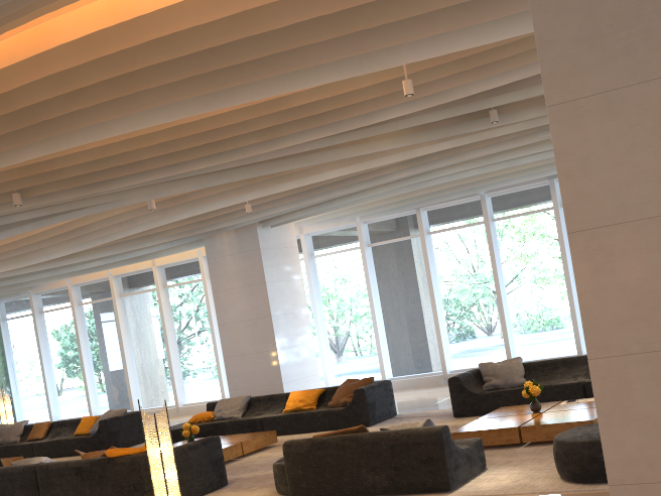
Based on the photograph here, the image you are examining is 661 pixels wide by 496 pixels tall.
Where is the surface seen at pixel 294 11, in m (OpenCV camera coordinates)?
(-0.24, -1.66, 6.48)

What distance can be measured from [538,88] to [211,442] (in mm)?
5065

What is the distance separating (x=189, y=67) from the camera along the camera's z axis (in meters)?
7.11

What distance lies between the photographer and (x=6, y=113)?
7.71 m

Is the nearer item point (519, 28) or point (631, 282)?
point (631, 282)

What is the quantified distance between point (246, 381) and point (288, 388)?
33.6 inches

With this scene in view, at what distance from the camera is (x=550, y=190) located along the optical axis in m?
16.2

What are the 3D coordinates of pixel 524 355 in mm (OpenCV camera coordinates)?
(3691, 2038, 16695)

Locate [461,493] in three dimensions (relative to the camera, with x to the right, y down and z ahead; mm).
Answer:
(1103, 2067, 7351)

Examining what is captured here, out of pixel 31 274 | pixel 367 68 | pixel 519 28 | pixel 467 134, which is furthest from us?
pixel 31 274

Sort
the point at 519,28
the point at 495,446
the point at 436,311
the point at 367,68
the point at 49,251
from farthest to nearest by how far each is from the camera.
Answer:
the point at 436,311
the point at 49,251
the point at 495,446
the point at 367,68
the point at 519,28

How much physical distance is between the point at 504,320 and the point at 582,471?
991 cm

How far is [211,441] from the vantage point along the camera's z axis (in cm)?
974

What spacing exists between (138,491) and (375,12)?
551 cm

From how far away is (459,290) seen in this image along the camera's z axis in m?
17.4

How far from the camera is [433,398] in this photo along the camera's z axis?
15.2m

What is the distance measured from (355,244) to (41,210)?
26.7 ft

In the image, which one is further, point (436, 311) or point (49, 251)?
point (436, 311)

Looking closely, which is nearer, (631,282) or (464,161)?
(631,282)

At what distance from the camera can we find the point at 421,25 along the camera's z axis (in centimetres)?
668

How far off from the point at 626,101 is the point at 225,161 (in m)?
6.26

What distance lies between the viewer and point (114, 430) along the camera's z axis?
50.9ft

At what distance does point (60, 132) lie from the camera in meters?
7.95
